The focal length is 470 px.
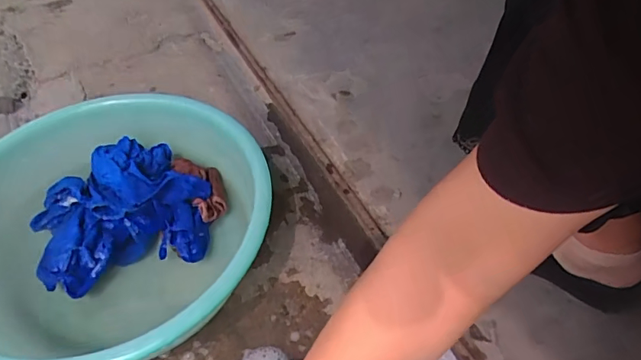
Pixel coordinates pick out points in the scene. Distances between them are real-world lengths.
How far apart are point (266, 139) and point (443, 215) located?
1.550ft

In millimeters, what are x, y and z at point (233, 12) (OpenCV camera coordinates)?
(-178, -344, 966)

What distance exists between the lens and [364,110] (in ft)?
2.63

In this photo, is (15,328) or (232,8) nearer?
(15,328)

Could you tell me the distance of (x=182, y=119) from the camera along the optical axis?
602 mm

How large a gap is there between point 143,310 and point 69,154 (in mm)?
230

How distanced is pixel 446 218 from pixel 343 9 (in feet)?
2.67

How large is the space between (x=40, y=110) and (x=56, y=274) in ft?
1.22

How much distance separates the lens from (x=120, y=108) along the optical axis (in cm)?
60.1

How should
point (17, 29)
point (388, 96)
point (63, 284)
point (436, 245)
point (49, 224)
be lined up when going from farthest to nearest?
1. point (17, 29)
2. point (388, 96)
3. point (49, 224)
4. point (63, 284)
5. point (436, 245)

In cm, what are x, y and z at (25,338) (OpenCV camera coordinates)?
(-29.1, 15.6, 46.4)

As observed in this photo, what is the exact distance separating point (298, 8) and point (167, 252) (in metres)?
0.64

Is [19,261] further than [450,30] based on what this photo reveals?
No

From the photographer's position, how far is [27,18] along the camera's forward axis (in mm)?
943

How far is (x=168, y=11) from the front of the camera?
95.2cm

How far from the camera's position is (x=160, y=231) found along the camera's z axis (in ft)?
1.90

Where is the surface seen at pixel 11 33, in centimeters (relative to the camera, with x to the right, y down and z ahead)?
(-61.0, -29.0, 92.9)

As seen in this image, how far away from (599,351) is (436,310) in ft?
1.15

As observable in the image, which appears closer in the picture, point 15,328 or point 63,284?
point 15,328

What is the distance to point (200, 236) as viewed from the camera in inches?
22.28

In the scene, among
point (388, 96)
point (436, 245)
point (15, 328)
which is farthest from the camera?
point (388, 96)

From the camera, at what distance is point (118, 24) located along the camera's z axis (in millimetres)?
936

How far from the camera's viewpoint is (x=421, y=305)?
0.31 metres
